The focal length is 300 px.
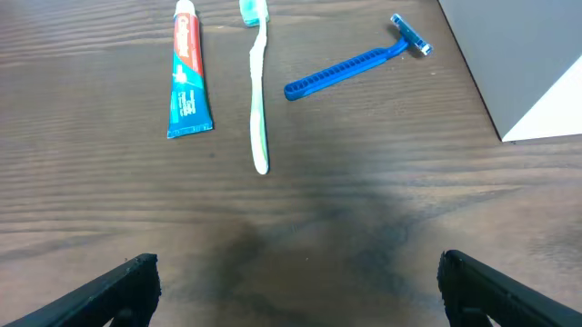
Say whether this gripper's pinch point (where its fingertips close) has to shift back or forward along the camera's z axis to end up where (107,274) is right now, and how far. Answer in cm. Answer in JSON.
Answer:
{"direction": "back", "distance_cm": 1.7}

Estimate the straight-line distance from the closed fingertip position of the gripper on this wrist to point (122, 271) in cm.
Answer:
4.9

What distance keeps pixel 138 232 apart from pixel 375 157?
0.535ft

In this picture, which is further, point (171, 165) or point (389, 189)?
point (171, 165)

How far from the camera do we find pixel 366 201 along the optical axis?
0.603ft

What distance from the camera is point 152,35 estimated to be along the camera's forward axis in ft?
0.93

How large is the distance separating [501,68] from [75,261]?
0.30 meters

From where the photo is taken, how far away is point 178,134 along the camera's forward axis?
0.22m

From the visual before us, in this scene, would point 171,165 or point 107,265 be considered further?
point 171,165

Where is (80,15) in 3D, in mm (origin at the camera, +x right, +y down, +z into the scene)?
(-228, -159, 313)

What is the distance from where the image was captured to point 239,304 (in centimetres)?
16.5

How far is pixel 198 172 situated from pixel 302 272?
9.9 centimetres

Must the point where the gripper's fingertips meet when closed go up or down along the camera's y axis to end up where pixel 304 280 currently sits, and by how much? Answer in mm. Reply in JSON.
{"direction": "down", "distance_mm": 32}

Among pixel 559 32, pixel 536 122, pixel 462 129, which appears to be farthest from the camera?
pixel 462 129

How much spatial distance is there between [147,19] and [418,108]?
273 millimetres

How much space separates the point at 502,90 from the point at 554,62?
42mm

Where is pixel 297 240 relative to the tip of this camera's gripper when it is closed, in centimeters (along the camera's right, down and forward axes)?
(0.4, 1.2, 8.2)

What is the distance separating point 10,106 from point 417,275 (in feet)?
1.16

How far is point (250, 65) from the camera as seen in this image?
0.804ft

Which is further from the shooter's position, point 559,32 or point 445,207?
point 445,207

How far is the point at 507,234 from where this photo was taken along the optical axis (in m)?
0.17

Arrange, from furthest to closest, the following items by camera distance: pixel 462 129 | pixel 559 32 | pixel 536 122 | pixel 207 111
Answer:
1. pixel 207 111
2. pixel 462 129
3. pixel 536 122
4. pixel 559 32

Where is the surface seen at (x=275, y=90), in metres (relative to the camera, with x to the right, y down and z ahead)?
(-0.013, -0.058, 0.233)

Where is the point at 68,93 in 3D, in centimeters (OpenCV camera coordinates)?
(-20.0, -6.3, 26.0)

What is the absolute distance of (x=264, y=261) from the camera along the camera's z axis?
17.4 centimetres

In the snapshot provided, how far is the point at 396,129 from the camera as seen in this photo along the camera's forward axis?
8.05 inches

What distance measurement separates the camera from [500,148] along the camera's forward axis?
0.621 ft
